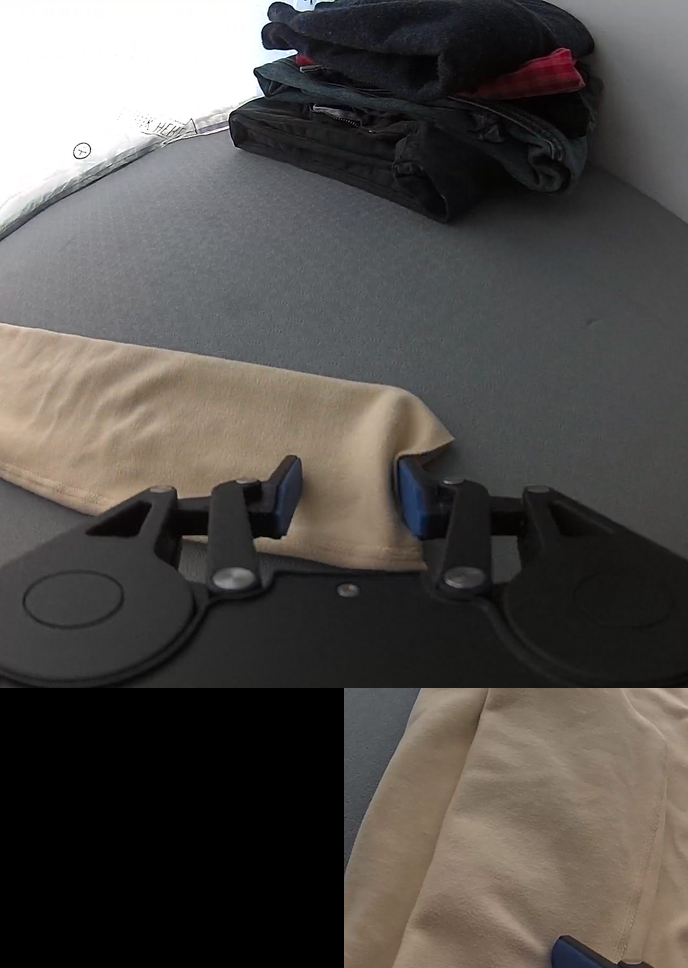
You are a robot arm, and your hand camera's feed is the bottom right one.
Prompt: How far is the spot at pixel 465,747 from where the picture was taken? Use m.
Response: 0.172

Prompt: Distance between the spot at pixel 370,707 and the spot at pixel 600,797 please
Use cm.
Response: 13.0

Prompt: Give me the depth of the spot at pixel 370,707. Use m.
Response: 0.183

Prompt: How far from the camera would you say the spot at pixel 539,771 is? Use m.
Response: 0.163

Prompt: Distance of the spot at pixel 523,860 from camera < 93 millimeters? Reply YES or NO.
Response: NO

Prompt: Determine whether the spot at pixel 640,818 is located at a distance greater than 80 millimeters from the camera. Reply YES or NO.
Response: YES

